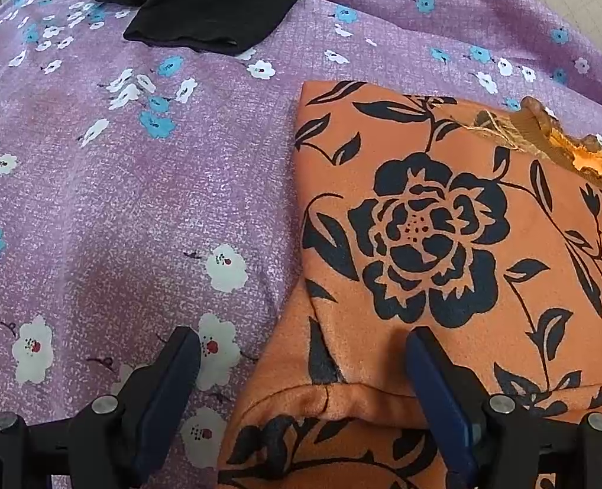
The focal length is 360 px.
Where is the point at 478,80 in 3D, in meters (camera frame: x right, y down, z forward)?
(0.161, -0.148, 0.277)

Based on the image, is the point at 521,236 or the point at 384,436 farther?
the point at 521,236

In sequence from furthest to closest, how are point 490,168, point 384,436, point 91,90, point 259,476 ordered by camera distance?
point 91,90 > point 490,168 > point 384,436 > point 259,476

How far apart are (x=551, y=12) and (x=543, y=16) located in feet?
0.06

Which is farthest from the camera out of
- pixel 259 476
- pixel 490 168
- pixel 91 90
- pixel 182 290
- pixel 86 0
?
pixel 86 0

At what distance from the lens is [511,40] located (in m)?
0.32

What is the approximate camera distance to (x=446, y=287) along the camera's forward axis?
0.402 feet

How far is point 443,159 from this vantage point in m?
0.15

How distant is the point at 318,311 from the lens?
11.5cm

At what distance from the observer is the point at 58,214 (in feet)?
0.46

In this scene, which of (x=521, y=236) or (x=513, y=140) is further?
(x=513, y=140)

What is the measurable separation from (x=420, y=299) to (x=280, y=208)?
7.5 cm

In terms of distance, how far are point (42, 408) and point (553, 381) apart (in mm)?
184

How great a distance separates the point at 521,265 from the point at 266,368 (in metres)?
0.11

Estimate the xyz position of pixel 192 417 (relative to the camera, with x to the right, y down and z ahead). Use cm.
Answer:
(-3.5, 5.6, 10.4)

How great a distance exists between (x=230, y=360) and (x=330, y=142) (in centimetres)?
10.6

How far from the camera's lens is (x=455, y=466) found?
0.214ft

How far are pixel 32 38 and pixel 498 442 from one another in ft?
1.50

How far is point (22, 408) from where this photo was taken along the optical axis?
8.9 centimetres

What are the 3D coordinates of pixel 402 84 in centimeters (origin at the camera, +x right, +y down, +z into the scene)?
(7.7, -12.1, 24.8)

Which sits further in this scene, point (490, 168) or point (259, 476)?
point (490, 168)

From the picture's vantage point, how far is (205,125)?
0.623 ft

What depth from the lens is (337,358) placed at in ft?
0.35
